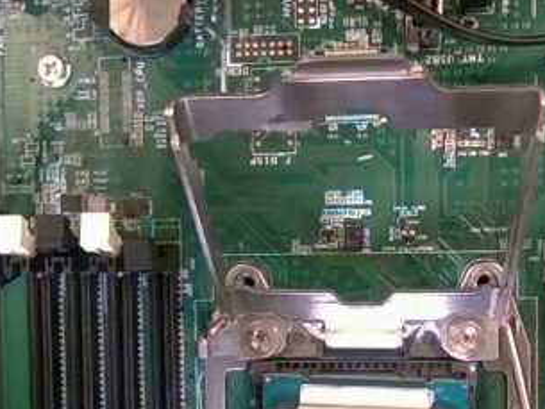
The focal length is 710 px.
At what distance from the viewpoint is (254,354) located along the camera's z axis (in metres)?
0.160

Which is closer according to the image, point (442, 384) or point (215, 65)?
point (442, 384)

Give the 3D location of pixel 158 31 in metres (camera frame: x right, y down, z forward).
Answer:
(-0.026, -0.040, 0.171)

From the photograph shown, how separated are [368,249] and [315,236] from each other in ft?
0.042

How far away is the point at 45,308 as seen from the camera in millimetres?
173

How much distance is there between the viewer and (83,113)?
17.8cm

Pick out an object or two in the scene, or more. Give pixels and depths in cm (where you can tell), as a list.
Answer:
- metal-rimmed socket (352,333): 15.8 cm
- coin cell battery (143,0): 17.2 cm
- hinged load plate (352,108)

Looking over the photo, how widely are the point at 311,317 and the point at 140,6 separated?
83 mm

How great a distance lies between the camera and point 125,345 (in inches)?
6.67

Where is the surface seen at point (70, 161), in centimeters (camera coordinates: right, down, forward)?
(-4.9, -1.0, 17.7)

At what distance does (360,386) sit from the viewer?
154 millimetres

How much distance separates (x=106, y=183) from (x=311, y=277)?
0.055 meters

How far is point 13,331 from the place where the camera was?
17.5 cm

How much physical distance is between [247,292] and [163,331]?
0.075 feet

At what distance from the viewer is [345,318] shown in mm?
158

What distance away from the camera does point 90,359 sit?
0.171 meters
